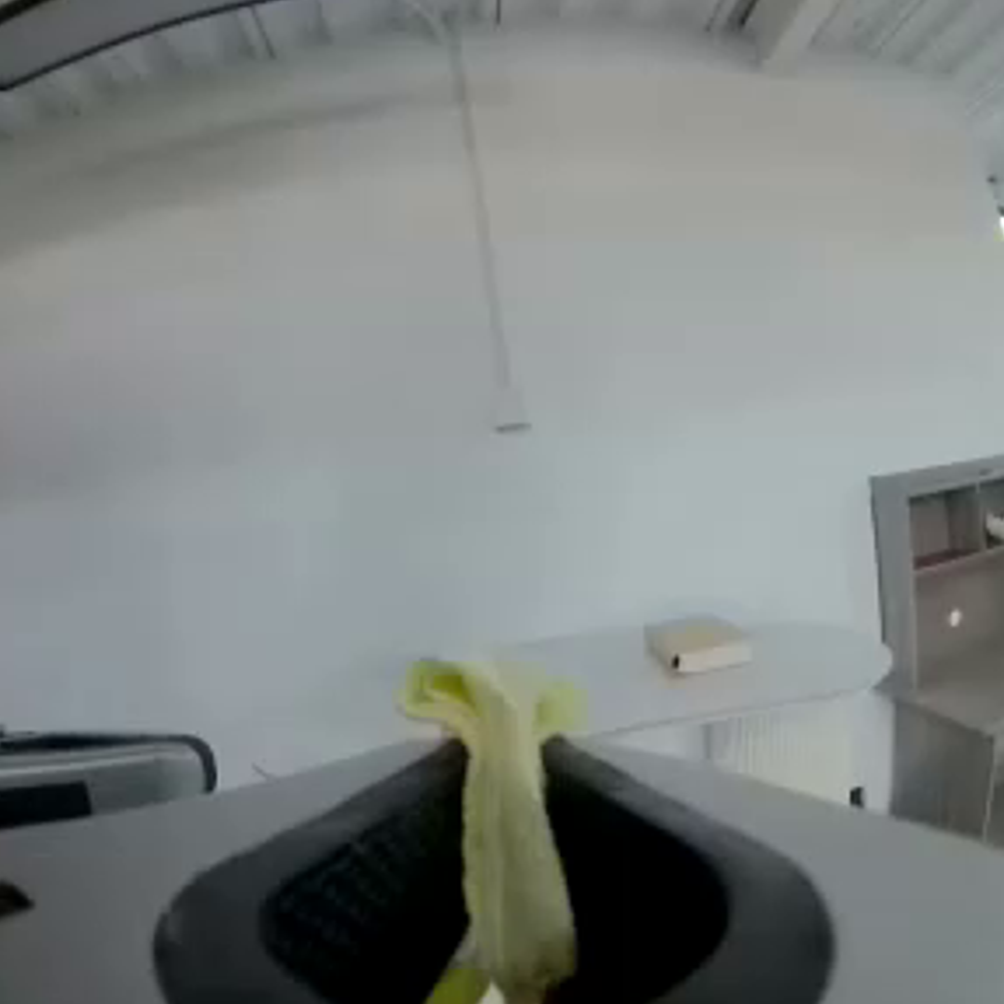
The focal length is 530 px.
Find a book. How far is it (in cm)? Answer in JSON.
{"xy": [701, 648], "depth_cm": 90.4}
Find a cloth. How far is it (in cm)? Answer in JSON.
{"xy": [498, 841], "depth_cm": 8.4}
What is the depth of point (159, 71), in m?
1.213
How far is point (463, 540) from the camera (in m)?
1.264
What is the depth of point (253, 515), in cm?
122.9
